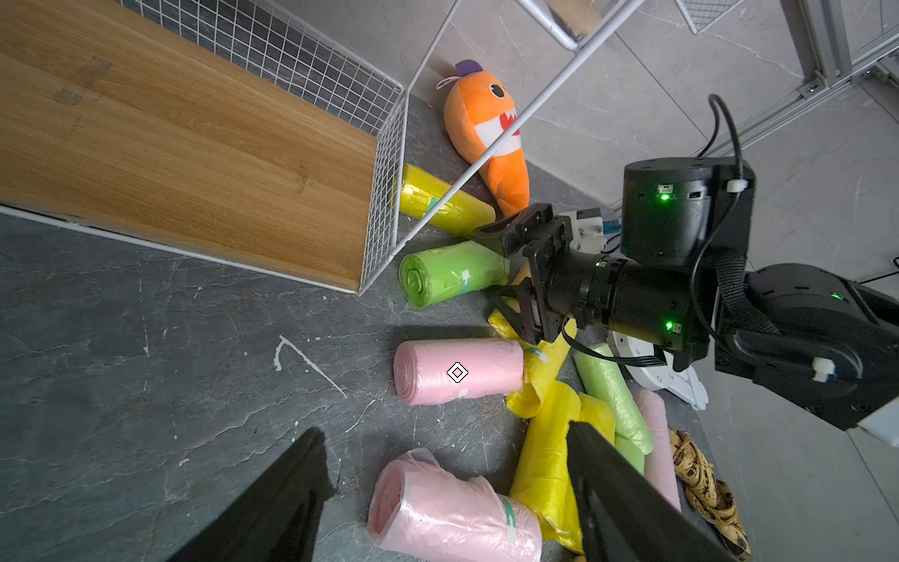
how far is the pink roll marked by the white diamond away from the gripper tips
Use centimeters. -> 18.2 centimetres
